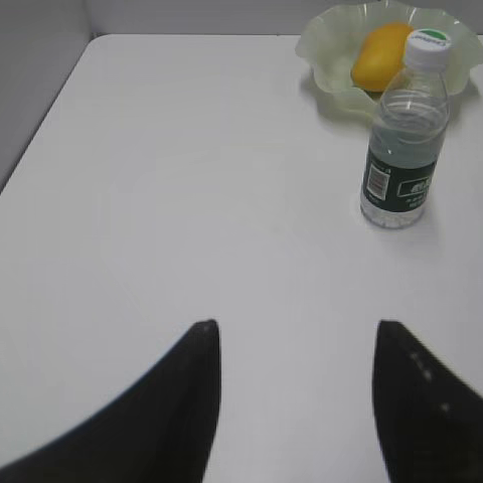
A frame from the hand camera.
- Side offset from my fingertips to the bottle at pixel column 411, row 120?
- 9.0 cm right, approximately.
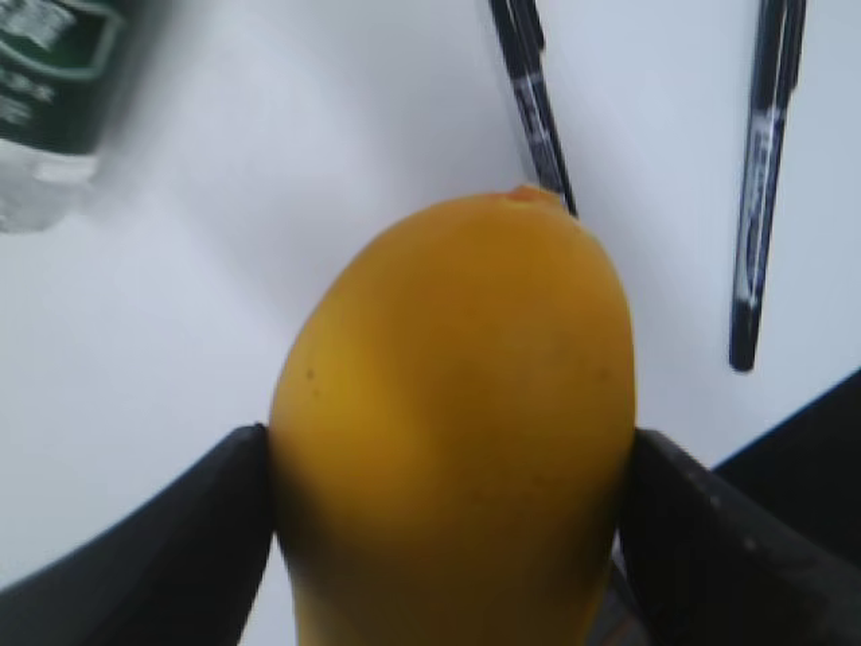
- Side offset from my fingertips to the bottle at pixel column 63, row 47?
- 9.1 cm left, approximately.
